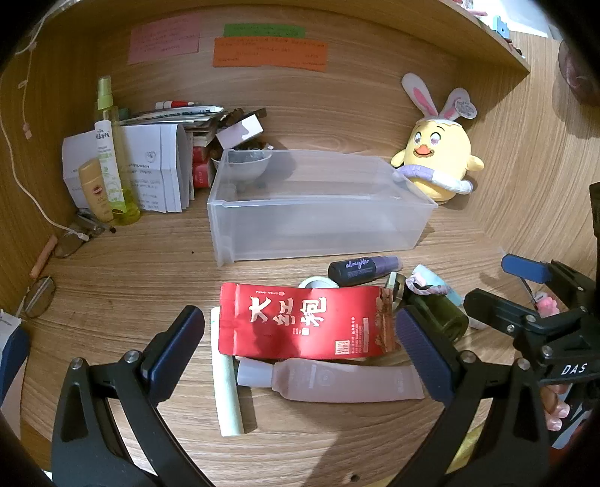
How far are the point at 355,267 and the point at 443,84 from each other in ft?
1.67

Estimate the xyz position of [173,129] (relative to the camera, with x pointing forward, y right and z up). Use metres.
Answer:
(0.231, -0.157, 0.141)

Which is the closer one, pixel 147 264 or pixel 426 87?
pixel 147 264

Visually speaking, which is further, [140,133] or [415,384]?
[140,133]

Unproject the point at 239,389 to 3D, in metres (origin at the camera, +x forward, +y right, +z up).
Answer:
(0.140, -0.044, -0.108)

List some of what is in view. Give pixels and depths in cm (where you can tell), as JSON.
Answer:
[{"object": "soft pink tube", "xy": [330, 380], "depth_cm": 14.3}, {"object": "red foil pouch", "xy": [306, 320], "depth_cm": 16.2}, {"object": "clear bin", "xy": [319, 210]}]

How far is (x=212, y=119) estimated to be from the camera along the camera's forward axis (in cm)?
29.2

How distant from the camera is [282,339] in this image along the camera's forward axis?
15.5cm

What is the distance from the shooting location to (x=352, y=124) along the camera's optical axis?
0.43 meters

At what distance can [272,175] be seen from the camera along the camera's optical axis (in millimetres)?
347

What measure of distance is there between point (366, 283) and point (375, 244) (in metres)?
0.06

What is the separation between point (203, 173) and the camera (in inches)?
13.07

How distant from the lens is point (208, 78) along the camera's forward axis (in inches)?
12.52

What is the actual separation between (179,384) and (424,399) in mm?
196

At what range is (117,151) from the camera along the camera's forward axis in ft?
0.71

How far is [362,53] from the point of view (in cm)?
32.6

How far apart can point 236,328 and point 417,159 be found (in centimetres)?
42.3

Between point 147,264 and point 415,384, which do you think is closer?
point 415,384
